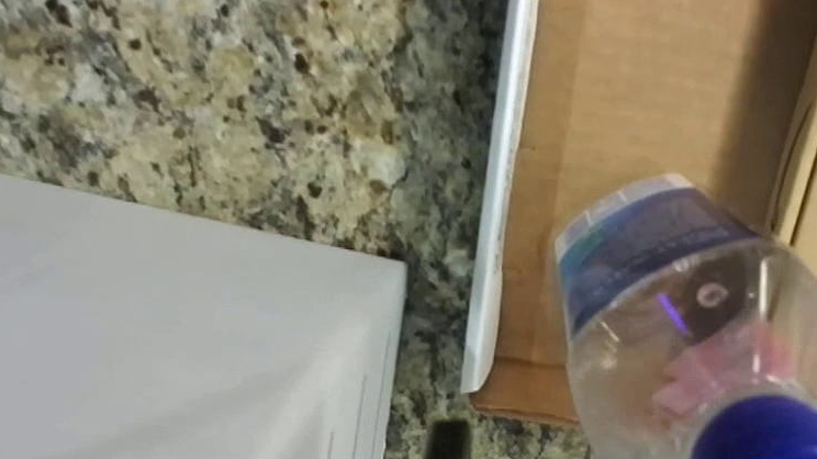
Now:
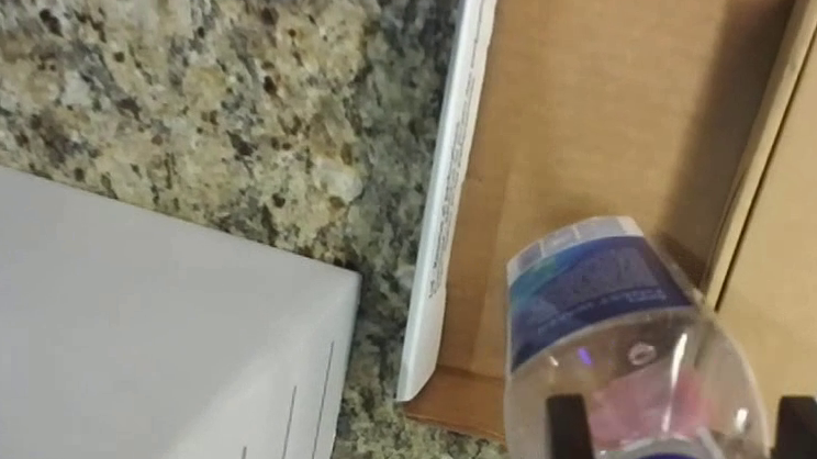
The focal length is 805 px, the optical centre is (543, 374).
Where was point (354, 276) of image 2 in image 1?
[400, 265]
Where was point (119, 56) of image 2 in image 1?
[135, 43]
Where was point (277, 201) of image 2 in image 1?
[313, 190]
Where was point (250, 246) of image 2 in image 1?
[285, 240]
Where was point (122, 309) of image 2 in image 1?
[176, 292]
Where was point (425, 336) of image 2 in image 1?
[492, 315]
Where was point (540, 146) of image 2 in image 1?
[596, 107]
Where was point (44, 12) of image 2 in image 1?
[50, 1]
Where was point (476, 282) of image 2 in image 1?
[531, 260]
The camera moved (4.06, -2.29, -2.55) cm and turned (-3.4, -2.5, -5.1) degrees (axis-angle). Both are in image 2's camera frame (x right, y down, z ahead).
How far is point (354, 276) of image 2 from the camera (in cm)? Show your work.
In image 1: (400, 265)
Lens distortion: small
Without the rotation = (400, 265) rotated by (3.4, 2.5, 5.1) degrees = (447, 206)
Shift in x = 447 - 354 = 93 px
Pixels from centre = 447 - 543 = -96 px
Depth = (focal length * move right - pixels from centre * move ahead) / shift = (805 * 4.06 - (-96) * (-2.55)) / 93 = (3268.3 - 244.8) / 93 = 3023.5 / 93 = 32.5 cm
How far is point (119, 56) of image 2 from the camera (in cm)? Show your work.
In image 1: (135, 43)
Lens distortion: small
Without the rotation = (135, 43) rotated by (3.4, 2.5, 5.1) degrees = (201, -41)
Shift in y = -41 - 56 = -97 px
Pixels from centre = -41 - 374 = -415 px
Depth = (focal length * move down - pixels from centre * move ahead) / shift = (805 * (-2.29) - (-415) * (-2.55)) / (-97) = (-1843.45 - 1058.25) / (-97) = -2901.7 / (-97) = 29.9 cm
